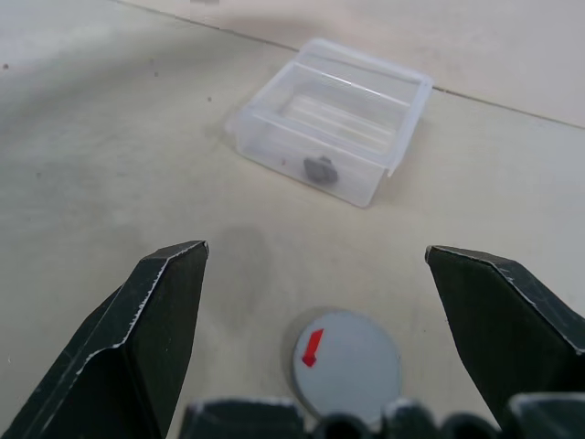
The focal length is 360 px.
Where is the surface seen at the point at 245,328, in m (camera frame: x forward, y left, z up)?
(0.164, 0.019, -0.050)

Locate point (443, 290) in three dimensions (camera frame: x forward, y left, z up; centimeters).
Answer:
(9.5, -4.1, -1.9)

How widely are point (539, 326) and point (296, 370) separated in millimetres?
108

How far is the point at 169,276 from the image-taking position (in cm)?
7.3

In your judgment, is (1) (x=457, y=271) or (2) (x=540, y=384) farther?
(1) (x=457, y=271)

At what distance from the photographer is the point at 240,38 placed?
0.327m

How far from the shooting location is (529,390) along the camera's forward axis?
6.4 cm

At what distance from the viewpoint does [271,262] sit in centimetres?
19.1

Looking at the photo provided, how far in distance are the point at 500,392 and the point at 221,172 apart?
0.191m

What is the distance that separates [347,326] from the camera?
16.3 cm

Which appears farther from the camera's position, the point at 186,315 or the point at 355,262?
the point at 355,262

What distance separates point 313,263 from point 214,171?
0.090 meters

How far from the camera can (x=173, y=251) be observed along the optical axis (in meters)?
0.087

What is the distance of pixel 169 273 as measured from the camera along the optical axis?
7.3cm

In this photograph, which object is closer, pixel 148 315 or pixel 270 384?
pixel 148 315

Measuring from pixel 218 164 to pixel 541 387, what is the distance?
204 mm

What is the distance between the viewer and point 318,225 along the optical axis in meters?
0.210

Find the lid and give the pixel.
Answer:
(347, 363)
